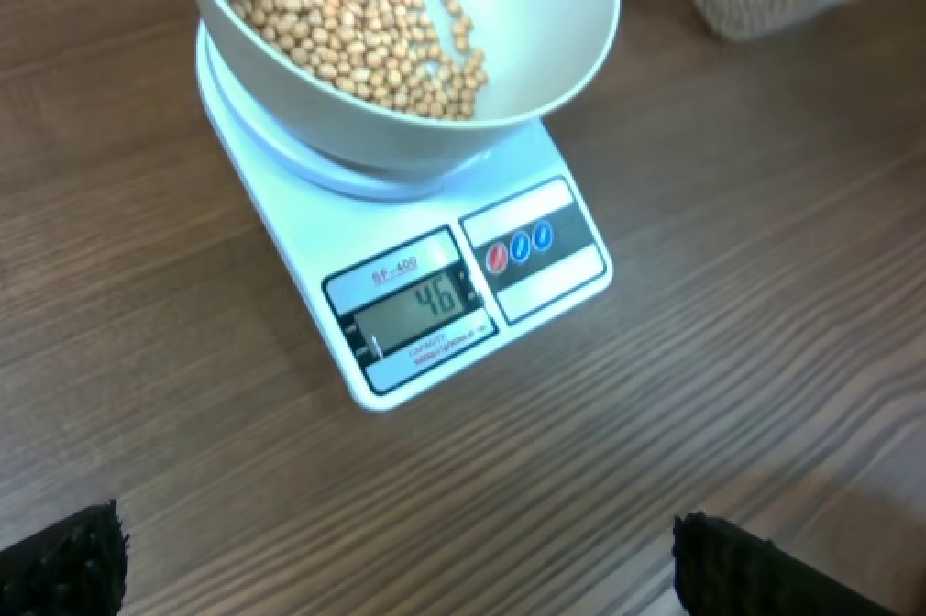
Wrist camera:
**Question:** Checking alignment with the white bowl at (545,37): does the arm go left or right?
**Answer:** Going by the photo, right.

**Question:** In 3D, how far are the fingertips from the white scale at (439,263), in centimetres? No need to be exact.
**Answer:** Around 18 centimetres, I'd say.

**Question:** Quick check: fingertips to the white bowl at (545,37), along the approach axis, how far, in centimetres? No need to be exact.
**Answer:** 22 centimetres ahead.

